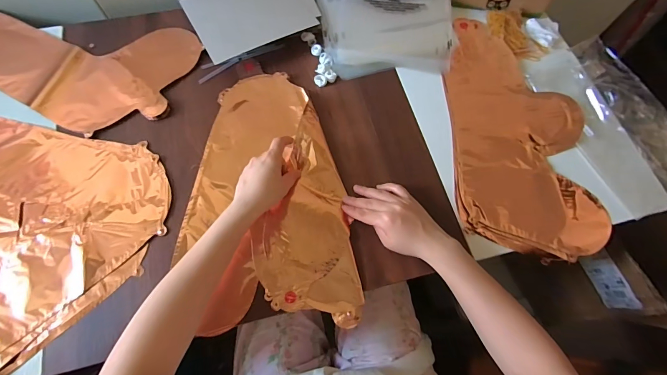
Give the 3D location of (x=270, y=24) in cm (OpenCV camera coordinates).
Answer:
(-11.4, -29.4, 59.1)

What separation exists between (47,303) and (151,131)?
26.8 cm

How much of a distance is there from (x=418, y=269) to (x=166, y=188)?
1.242 ft

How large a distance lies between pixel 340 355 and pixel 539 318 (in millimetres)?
611

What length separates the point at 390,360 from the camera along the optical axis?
1.758 feet

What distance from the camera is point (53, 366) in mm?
397

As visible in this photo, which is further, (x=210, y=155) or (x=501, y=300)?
(x=210, y=155)

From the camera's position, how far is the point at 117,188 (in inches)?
18.83

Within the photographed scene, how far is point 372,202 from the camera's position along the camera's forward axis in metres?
0.453

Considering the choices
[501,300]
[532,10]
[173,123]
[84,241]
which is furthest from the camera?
[532,10]

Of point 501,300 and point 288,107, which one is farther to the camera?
point 288,107

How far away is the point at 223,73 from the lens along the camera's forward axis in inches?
22.28

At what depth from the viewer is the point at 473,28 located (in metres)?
0.617

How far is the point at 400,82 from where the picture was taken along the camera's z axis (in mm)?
577

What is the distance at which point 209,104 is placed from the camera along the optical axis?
1.772 ft

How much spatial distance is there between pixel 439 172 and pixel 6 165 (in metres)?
0.652

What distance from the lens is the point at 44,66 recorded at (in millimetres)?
558

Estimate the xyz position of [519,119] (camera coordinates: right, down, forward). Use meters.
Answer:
(0.316, -0.115, 0.554)

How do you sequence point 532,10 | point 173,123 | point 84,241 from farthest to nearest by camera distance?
point 532,10, point 173,123, point 84,241

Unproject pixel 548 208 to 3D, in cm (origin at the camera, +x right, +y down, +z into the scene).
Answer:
(32.4, 3.1, 49.4)

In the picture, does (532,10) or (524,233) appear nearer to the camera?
(524,233)

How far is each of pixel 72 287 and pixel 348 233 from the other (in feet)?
1.200

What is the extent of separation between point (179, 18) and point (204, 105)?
0.216 meters
